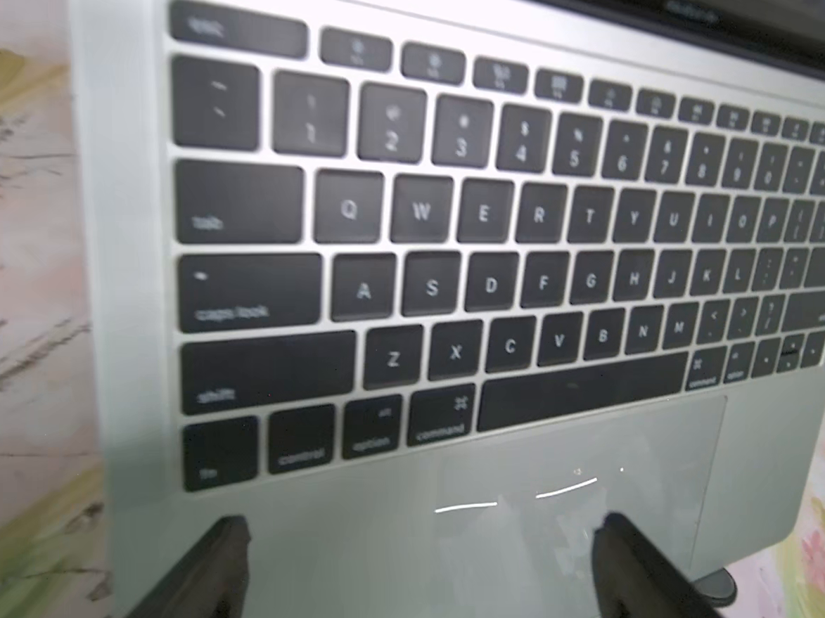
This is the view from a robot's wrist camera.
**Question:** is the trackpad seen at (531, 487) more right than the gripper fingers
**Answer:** yes

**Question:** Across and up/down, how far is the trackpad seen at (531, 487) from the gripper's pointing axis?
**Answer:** right 37 mm / down 45 mm

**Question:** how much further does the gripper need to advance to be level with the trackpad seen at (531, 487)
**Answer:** 50 mm

